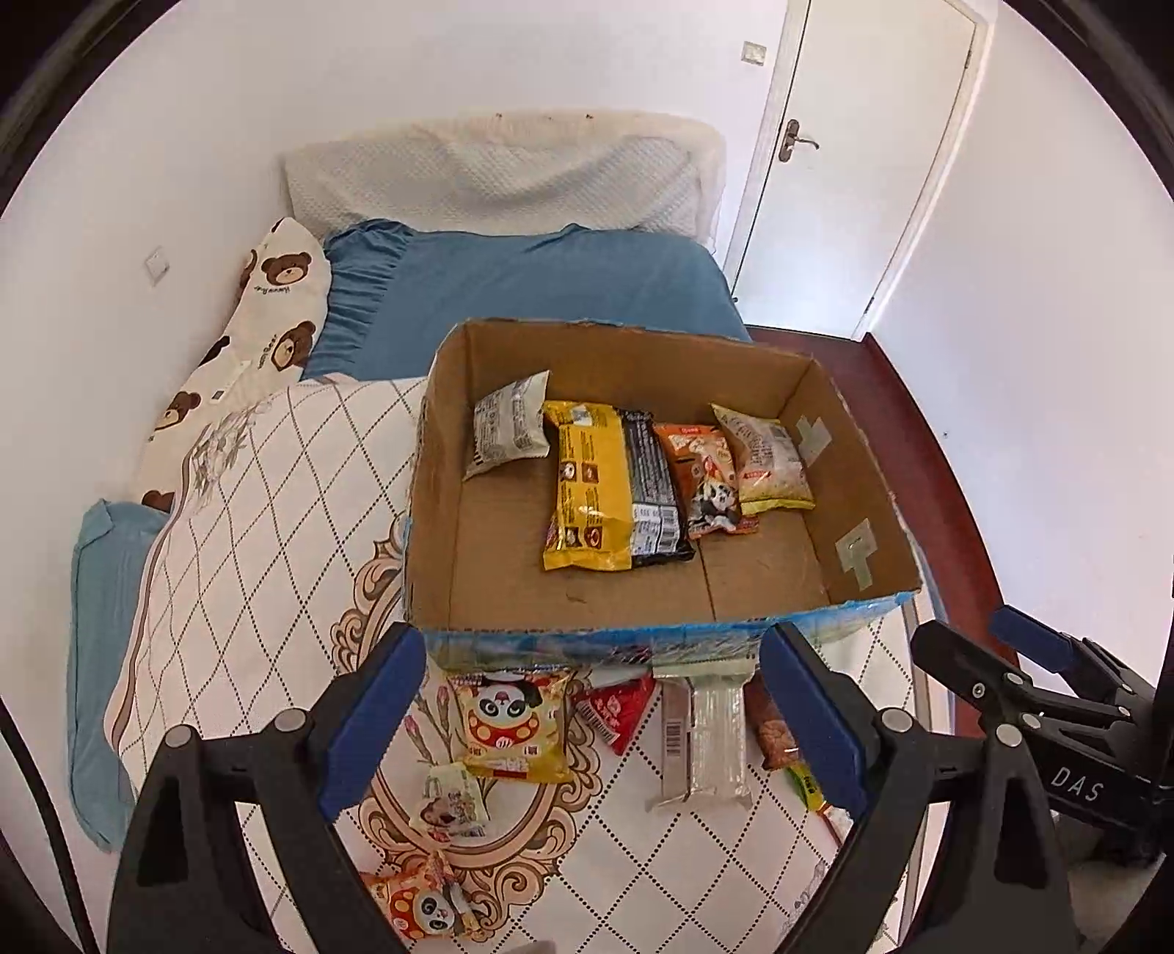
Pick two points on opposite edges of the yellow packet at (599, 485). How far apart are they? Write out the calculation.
Actual span ≈ 5.6 cm
Edge pixels: (557, 485), (629, 485)
Span in the image = 629 − 557 = 72 px
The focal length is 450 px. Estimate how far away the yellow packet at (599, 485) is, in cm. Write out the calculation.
Distance from the camera = focal length × actual span / span in the image = 450 × 5.6 / 72 = 35.0 cm
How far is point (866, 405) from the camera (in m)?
1.663
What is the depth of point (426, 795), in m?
0.255
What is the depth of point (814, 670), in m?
0.084
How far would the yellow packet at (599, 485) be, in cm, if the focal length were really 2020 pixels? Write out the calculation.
Distance from the camera = focal length × actual span / span in the image = 2020 × 5.6 / 72 = 157.1 cm
